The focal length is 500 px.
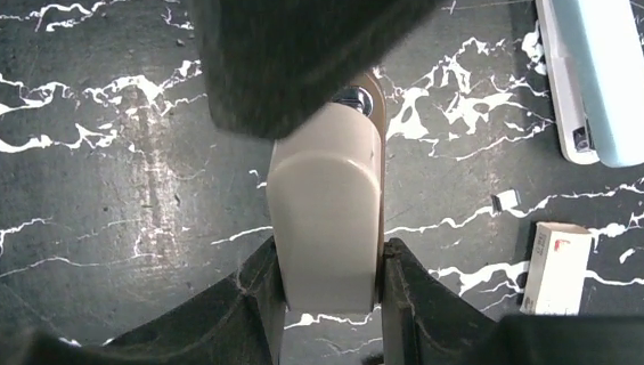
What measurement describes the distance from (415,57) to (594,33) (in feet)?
0.289

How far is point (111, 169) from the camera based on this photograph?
258mm

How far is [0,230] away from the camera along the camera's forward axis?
25.8cm

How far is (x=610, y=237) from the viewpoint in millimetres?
289

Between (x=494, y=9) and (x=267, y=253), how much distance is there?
20.8cm

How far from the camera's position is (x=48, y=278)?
26.3cm

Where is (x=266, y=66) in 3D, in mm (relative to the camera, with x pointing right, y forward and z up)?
(-7, 68, 16)

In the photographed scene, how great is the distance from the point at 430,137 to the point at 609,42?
0.099 meters

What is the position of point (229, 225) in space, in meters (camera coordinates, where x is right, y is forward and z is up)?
(-0.049, 0.267, -0.023)

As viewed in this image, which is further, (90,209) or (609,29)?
(90,209)

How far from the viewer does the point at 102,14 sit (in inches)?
9.74

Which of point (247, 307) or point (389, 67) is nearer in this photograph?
point (247, 307)

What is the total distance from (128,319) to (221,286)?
19.3cm

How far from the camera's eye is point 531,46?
10.55 inches

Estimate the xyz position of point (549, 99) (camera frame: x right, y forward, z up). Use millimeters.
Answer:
(131, 274, 47)

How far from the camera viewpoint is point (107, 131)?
0.255 m

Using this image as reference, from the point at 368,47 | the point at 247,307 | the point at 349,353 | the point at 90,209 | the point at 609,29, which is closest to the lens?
the point at 368,47

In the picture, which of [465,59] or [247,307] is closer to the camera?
[247,307]

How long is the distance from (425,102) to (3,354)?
252 mm

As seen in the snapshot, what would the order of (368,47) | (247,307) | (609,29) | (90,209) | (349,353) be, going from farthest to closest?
(349,353) → (90,209) → (609,29) → (247,307) → (368,47)

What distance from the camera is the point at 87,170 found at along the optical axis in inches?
10.12

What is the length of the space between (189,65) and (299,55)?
0.669 ft

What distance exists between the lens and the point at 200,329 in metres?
0.080
